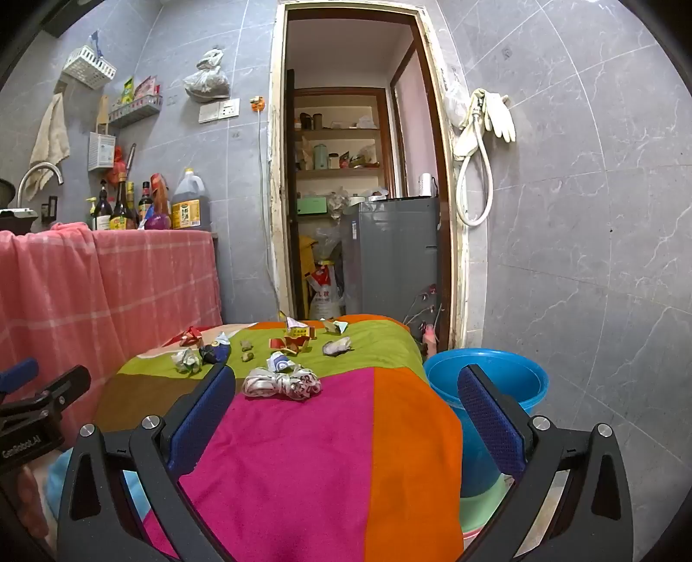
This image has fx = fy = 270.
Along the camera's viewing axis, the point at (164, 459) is 0.051 m out.
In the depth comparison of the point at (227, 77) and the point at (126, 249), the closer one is the point at (126, 249).
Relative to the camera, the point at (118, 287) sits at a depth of 0.341 m.
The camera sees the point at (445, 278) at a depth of 1.116 m.
